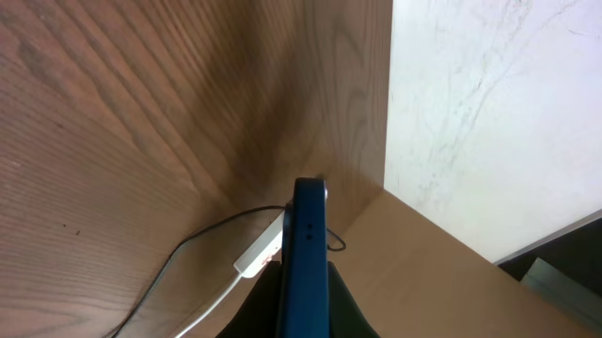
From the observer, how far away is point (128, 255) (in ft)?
1.055

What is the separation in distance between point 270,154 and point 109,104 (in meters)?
0.211

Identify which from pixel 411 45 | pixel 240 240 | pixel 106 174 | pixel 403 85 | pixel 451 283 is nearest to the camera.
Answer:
pixel 106 174

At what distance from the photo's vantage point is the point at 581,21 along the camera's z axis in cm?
26.8

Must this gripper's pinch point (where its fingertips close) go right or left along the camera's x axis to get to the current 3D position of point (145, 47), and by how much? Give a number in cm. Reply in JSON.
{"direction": "left", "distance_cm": 10.9}

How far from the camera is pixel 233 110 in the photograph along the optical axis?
0.309 meters

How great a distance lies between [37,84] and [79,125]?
36mm

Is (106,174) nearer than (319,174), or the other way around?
(106,174)

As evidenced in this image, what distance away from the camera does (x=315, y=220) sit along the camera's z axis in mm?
83

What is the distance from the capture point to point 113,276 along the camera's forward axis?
0.324 m

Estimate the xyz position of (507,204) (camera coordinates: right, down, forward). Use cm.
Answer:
(37.9, 6.4, 56.3)

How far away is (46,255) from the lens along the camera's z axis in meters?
0.252

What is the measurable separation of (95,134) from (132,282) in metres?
0.207

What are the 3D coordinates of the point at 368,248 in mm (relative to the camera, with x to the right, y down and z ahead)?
(188, 229, 886)

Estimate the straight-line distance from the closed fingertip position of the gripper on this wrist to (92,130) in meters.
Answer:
0.206

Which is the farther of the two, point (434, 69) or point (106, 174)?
point (434, 69)

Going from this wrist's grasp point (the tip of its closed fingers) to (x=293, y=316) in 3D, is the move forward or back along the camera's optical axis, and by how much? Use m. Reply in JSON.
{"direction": "back", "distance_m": 0.033}

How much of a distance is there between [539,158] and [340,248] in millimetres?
576

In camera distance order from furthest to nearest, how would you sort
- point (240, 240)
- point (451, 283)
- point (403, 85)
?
1. point (451, 283)
2. point (403, 85)
3. point (240, 240)

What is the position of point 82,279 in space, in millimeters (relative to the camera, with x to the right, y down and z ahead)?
(-215, 107, 294)

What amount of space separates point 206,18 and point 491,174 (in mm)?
515

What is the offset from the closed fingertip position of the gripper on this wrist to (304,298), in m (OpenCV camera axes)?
(0.001, -0.006, -0.030)

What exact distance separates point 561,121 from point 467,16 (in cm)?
16.8

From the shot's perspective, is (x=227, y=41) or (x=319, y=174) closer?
(x=227, y=41)

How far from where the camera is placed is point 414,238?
2.852ft

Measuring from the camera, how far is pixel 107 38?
0.193m

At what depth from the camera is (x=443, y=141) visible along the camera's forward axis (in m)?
0.557
